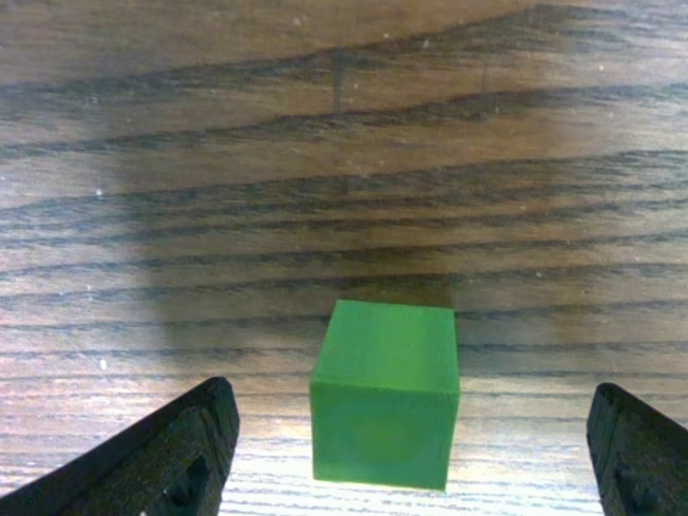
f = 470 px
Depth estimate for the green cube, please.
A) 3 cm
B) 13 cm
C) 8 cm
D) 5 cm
C)
